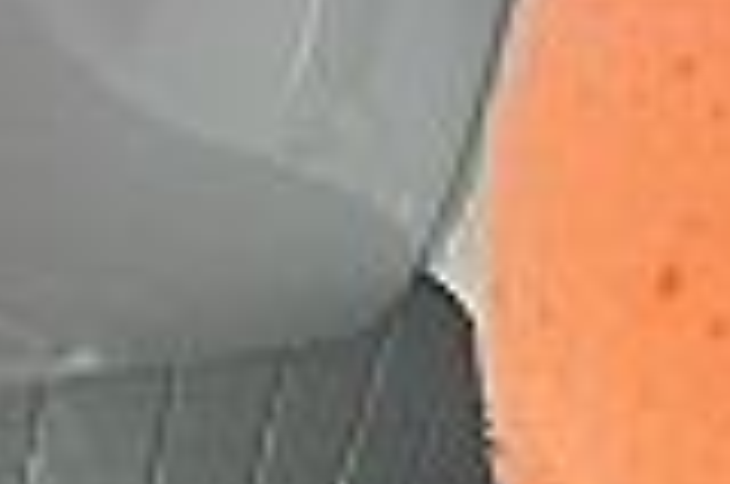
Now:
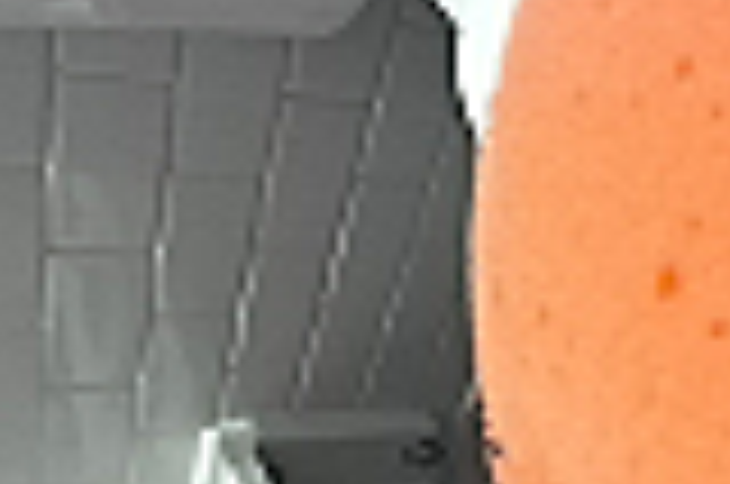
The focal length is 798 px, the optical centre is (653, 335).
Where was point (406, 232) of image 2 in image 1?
[410, 466]
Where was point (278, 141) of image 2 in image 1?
[280, 401]
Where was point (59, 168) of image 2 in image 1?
[42, 461]
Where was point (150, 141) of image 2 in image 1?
[144, 421]
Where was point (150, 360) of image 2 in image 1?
out of view
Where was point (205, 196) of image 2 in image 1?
[200, 464]
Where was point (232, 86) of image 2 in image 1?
[234, 357]
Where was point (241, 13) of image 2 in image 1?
[258, 338]
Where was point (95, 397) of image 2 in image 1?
out of view
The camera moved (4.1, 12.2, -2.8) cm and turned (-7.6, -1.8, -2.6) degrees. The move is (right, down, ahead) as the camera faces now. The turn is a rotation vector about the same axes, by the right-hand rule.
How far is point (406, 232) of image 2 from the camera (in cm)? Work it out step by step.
Match in image 1: (410, 466)
Lens distortion: small
Corrected for the turn = (410, 466) rotated by (7.6, 1.8, 2.6) degrees = (437, 348)
Parallax in y = 348 - 232 = 116 px
Pixels from centre = 348 - 335 = 13 px
Depth = (focal length × move down - pixels from centre × move ahead) / parallax = (798 × 12.2 - 13 × (-2.8)) / 116 = (9735.6 - (-36.4)) / 116 = 9772 / 116 = 84.2 cm
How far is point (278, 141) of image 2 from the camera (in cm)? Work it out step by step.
Match in image 1: (280, 401)
Lens distortion: small
Corrected for the turn = (280, 401) rotated by (7.6, 1.8, 2.6) degrees = (310, 279)
Parallax in y = 279 - 141 = 138 px
Pixels from centre = 279 - 335 = -56 px
Depth = (focal length × move down - pixels from centre × move ahead) / parallax = (798 × 12.2 - (-56) × (-2.8)) / 138 = (9735.6 - 156.8) / 138 = 9578.8 / 138 = 69.4 cm
